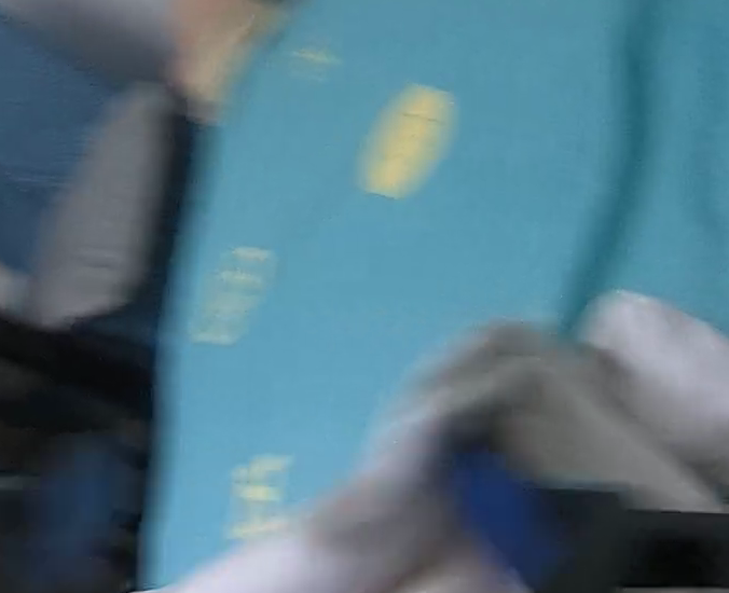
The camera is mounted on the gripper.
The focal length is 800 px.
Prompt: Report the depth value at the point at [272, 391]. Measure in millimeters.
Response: The camera is 428 mm from the point at [272, 391].

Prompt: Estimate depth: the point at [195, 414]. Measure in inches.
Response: 19.4 in, roughly.

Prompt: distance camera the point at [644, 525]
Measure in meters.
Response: 0.086 m.

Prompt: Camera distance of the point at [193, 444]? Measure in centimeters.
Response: 47.9 cm, roughly.

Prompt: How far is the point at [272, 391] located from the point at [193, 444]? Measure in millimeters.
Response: Just about 85 mm.

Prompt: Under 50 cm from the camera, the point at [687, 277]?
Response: yep

